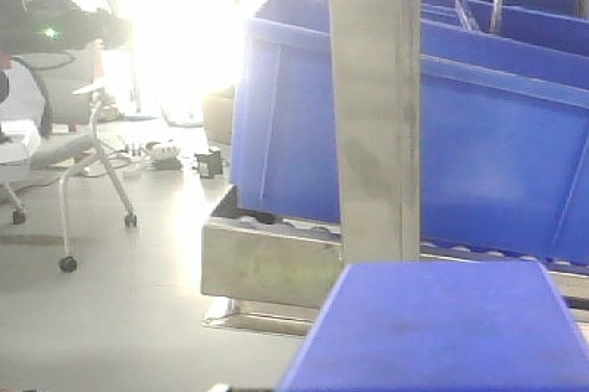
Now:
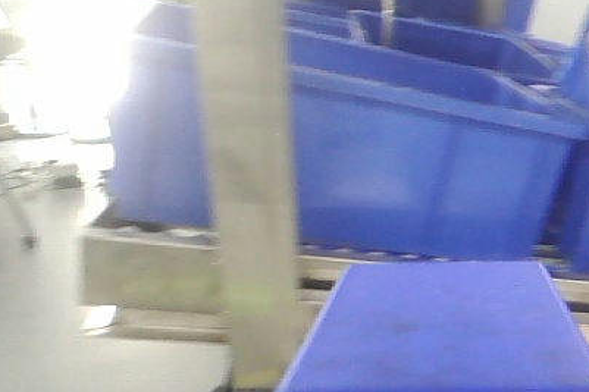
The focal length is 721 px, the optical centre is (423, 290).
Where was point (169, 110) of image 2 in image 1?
[293, 98]
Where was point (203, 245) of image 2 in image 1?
[322, 239]
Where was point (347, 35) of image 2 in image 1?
[457, 23]
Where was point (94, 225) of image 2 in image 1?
[213, 214]
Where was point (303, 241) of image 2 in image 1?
[422, 238]
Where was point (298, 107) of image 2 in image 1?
[422, 98]
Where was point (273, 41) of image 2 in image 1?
[407, 31]
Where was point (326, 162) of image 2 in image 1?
[448, 155]
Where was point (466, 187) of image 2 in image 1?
out of view
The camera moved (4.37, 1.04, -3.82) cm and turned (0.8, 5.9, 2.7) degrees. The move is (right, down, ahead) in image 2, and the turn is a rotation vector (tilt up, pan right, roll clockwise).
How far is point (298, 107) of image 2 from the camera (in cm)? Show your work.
Match in image 1: (422, 98)
Lens distortion: small
Corrected for the turn = (422, 98) rotated by (-0.8, -5.9, -2.7) degrees = (339, 110)
Disparity in x = 339 - 298 = 41 px
Pixels from centre = 339 - 423 = -84 px
Depth = (focal length · move right - pixels from centre · move ahead) / disparity = (721 · 4.37 - (-84) · (-3.82)) / 41 = (3150.77 - 320.88) / 41 = 2829.89 / 41 = 69.0 cm
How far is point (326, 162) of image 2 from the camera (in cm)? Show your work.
Match in image 1: (448, 155)
Lens distortion: small
Corrected for the turn = (448, 155) rotated by (-0.8, -5.9, -2.7) degrees = (368, 166)
Disparity in x = 368 - 326 = 42 px
Pixels from centre = 368 - 423 = -55 px
Depth = (focal length · move right - pixels from centre · move ahead) / disparity = (721 · 4.37 - (-55) · (-3.82)) / 42 = (3150.77 - 210.1) / 42 = 2940.67 / 42 = 70.0 cm
